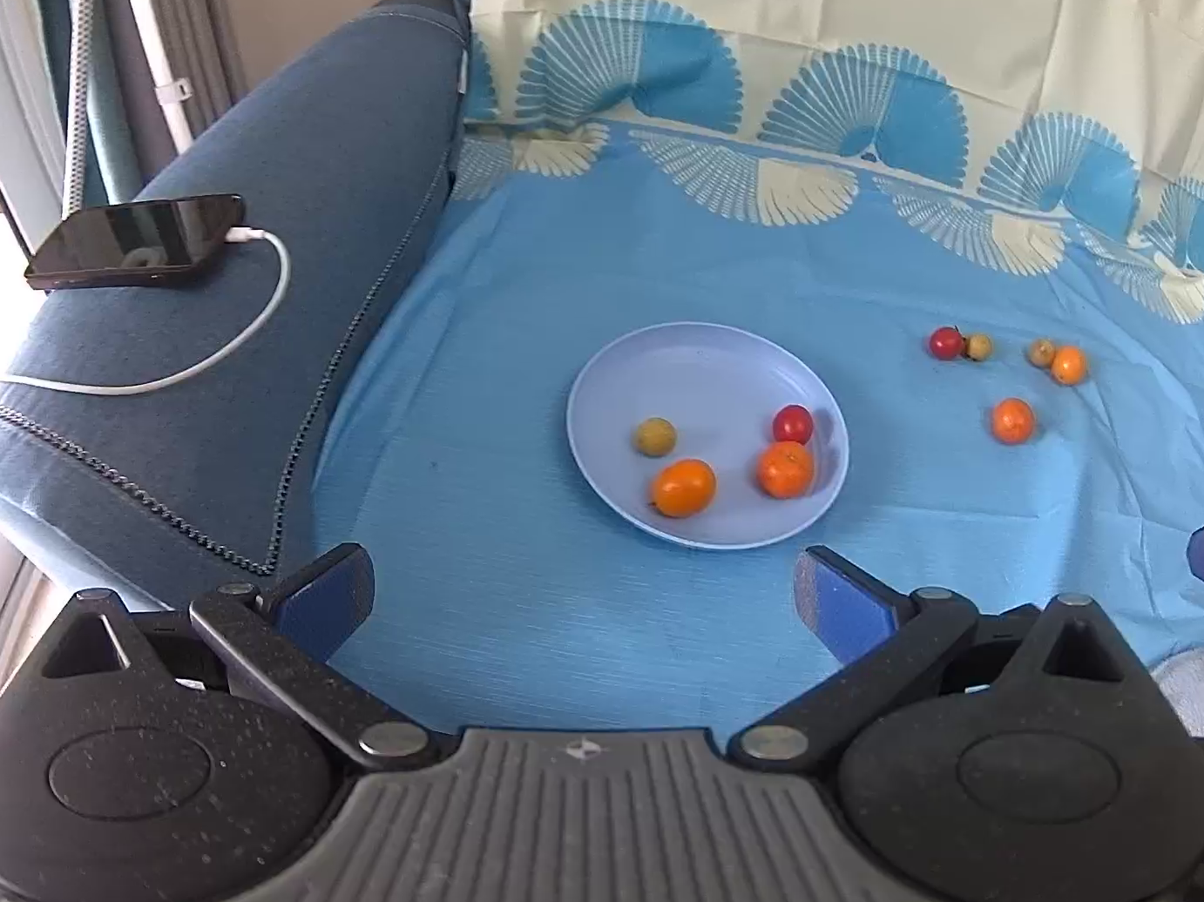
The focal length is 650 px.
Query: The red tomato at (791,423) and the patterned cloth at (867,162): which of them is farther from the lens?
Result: The patterned cloth is further away.
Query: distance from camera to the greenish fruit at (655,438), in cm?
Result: I'd say 43.1 cm.
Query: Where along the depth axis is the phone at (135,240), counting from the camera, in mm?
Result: Maybe 317 mm.
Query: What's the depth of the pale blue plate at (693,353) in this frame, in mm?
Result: 494 mm.
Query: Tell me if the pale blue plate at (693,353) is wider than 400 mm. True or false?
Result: false
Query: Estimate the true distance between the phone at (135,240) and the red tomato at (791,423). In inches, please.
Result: roughly 17.7 in
